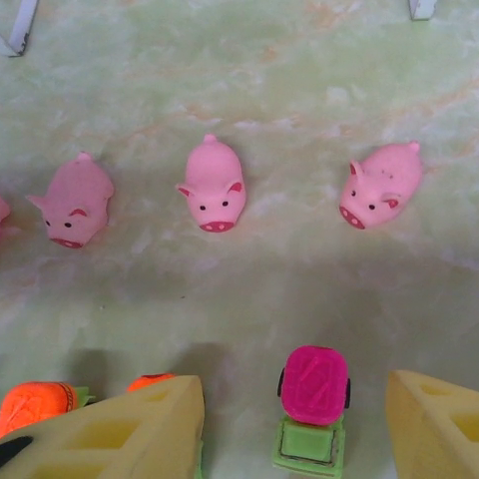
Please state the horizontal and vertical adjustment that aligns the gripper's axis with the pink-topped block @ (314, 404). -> Shift 0.009 metres to the right and 0.045 metres down.
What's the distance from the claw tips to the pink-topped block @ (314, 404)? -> The gap is 0.059 metres.
